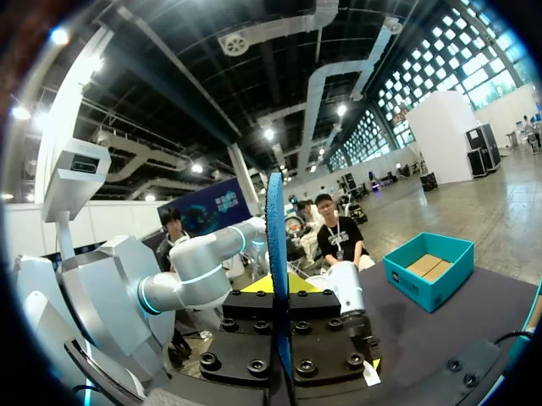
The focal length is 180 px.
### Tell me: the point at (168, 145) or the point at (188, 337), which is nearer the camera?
The point at (188, 337)

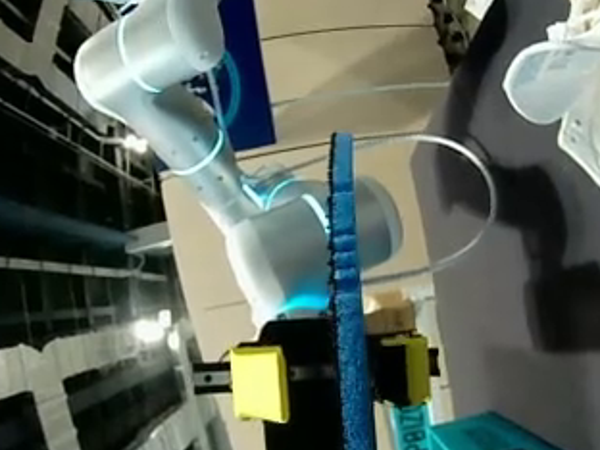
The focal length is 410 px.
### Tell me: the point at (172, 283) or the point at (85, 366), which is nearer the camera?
The point at (85, 366)

